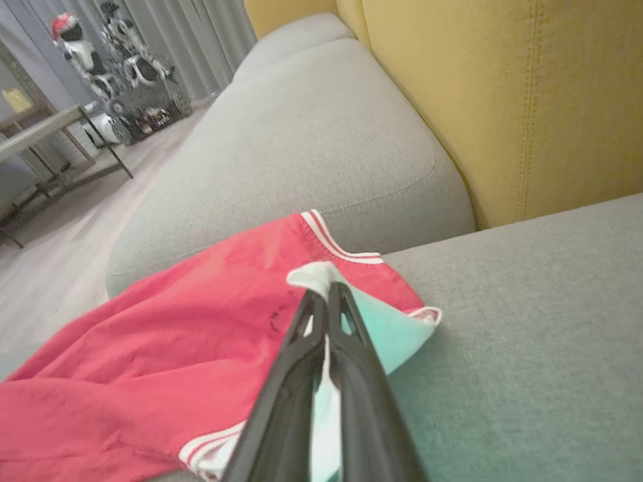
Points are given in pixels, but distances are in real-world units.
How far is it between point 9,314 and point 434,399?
170.1 cm

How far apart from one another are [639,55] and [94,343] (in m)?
0.49

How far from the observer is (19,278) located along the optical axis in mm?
1491

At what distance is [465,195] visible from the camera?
43.1cm

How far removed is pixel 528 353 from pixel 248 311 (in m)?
0.16

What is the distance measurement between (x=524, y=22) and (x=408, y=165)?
0.18 meters

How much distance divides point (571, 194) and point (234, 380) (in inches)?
15.25

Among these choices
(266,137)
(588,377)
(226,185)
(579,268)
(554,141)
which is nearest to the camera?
(588,377)

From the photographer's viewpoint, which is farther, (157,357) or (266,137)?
(266,137)

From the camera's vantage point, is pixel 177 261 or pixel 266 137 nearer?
pixel 177 261

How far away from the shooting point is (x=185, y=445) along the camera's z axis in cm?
15.6

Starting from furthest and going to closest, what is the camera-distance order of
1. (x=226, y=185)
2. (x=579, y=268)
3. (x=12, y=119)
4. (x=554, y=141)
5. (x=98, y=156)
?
1. (x=98, y=156)
2. (x=12, y=119)
3. (x=226, y=185)
4. (x=554, y=141)
5. (x=579, y=268)

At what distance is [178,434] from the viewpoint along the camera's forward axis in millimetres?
163

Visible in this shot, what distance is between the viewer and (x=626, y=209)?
227 mm

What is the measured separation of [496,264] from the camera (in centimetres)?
21.8

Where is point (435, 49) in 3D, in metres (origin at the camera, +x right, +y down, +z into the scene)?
(0.167, -0.281, 0.500)

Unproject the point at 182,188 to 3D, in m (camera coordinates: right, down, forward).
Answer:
(-0.233, -0.088, 0.563)

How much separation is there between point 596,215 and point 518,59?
0.17 meters

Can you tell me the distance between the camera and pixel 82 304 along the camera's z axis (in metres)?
1.11

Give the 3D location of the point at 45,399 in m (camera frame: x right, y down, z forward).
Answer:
(-0.181, 0.104, 0.204)

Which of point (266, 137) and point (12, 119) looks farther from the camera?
point (12, 119)

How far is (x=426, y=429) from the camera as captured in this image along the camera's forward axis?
146 millimetres

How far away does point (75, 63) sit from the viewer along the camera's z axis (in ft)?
9.47
